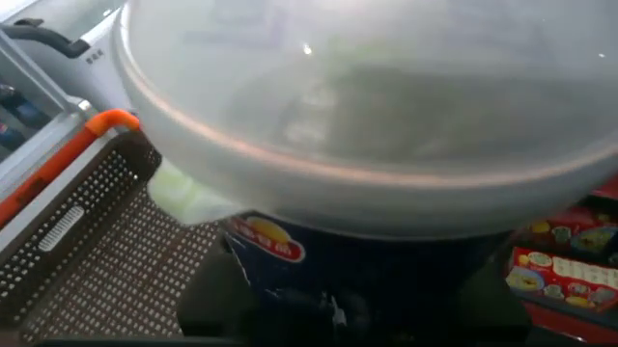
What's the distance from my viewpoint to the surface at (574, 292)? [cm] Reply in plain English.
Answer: The depth of the surface at (574, 292) is 48.8 cm.
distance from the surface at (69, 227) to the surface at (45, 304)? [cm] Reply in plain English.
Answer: The surface at (69, 227) and the surface at (45, 304) are 10.4 cm apart.
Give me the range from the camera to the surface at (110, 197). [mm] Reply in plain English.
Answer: In camera coordinates, the surface at (110, 197) has a depth of 502 mm.
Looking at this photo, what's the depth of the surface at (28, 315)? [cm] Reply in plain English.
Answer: The surface at (28, 315) sits 42.8 cm from the camera.
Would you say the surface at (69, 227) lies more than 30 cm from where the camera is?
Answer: yes
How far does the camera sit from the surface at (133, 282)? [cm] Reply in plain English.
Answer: The depth of the surface at (133, 282) is 42.6 cm.
